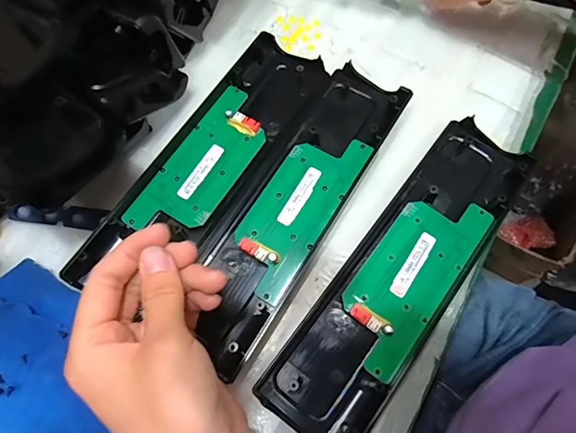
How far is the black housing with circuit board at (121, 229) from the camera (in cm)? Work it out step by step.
Endpoints: (289, 54), (80, 289)
Actual size ≈ 23.9 cm
Size in pixels = √((289 - 80)² + (289 - 54)²) = 314 px
Focal length ≈ 410 px
Depth = focal length · actual size / size in pixels = 410 · 23.9 / 314 = 31.2 cm
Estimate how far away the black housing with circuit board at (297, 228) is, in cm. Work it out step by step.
Endpoints: (402, 86), (220, 378)
Actual size ≈ 24.9 cm
Size in pixels = √((402 - 220)² + (378 - 86)²) = 344 px
Depth = focal length · actual size / size in pixels = 410 · 24.9 / 344 = 29.7 cm
